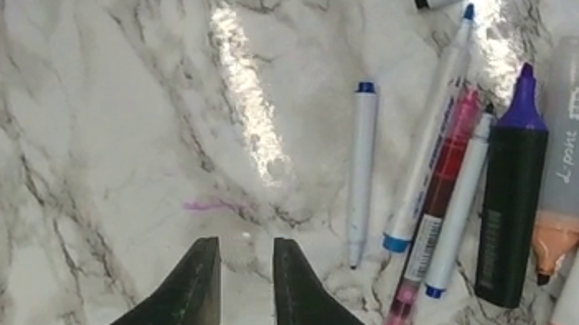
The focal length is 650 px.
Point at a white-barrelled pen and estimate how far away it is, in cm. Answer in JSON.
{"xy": [365, 99], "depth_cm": 29.0}
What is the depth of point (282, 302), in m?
0.104
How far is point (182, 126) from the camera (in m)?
0.326
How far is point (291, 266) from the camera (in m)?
0.123
